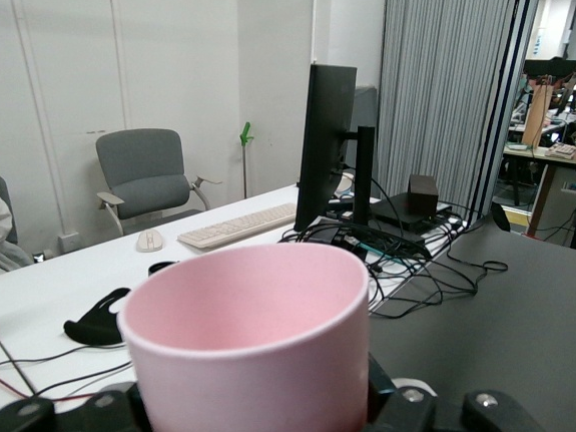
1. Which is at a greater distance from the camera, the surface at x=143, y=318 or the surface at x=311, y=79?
the surface at x=311, y=79
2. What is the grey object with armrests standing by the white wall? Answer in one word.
Chair
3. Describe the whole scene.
This is an office with a pink cup held close to the camera in front of a white and a dark grey desk surface. A monitor, a keyboard, a mouse and a tangle of black cables are on the desks, with a grey chair against the white wall behind. On the right, past a grey ribbed panel, another work area can be seen.
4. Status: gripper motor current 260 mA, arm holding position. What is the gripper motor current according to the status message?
The gripper motor current is 260 mA.
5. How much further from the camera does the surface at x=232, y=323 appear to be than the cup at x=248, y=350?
6.3 cm
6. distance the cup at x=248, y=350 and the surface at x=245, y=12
269.5 cm
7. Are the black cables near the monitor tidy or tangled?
The black cables are tangled in a messy pile.
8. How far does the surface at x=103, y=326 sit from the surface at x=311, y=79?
58.6 cm
